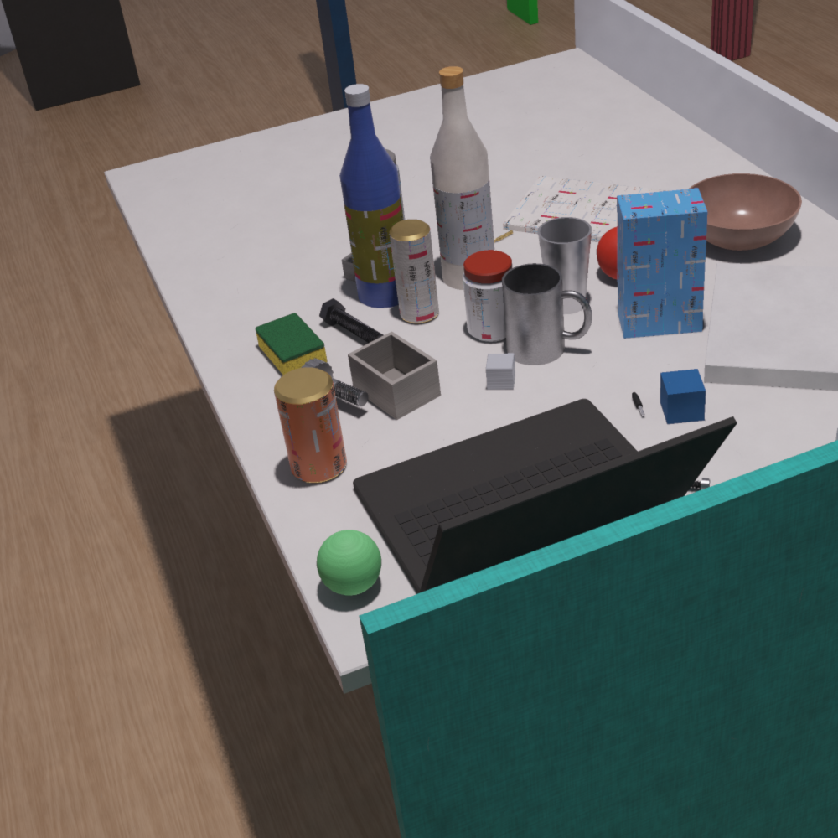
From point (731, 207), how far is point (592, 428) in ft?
1.765

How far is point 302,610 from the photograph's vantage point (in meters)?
2.229

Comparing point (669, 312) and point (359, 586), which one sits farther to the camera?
point (669, 312)

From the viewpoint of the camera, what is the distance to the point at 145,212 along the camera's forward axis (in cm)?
200.9

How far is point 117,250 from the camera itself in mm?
3355

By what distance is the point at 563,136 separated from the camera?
2071mm

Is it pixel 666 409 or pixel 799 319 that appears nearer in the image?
pixel 666 409

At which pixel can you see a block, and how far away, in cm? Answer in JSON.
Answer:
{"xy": [682, 396], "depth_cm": 142.5}

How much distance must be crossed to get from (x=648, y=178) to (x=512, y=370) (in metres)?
0.571

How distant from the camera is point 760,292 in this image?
1598mm

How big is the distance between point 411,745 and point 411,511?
0.415m

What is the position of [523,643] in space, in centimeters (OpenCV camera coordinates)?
(8.0, 17.1, 95.3)

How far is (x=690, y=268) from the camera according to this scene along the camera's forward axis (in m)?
1.530

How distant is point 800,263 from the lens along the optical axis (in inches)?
66.55

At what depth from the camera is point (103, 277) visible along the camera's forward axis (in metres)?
3.249

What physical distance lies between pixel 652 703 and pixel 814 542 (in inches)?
7.60

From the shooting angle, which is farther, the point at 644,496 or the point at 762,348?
the point at 762,348

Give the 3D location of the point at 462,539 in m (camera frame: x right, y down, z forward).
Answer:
(0.040, 0.110, 1.135)

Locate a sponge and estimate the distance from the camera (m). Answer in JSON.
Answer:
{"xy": [290, 343], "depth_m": 1.608}
